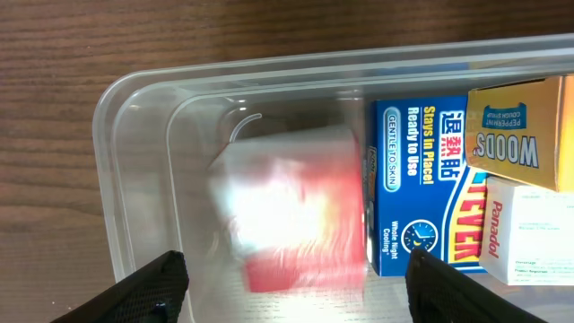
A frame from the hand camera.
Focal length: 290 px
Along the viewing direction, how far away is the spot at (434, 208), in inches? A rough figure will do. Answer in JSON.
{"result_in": 6}
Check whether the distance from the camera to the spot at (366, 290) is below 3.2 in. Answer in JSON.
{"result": false}
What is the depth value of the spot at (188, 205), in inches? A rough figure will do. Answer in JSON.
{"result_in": 8}
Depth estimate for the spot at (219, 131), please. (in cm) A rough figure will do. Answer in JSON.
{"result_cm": 19}
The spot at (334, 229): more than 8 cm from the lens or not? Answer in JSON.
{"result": true}
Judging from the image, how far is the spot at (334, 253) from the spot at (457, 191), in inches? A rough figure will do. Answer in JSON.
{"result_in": 3}
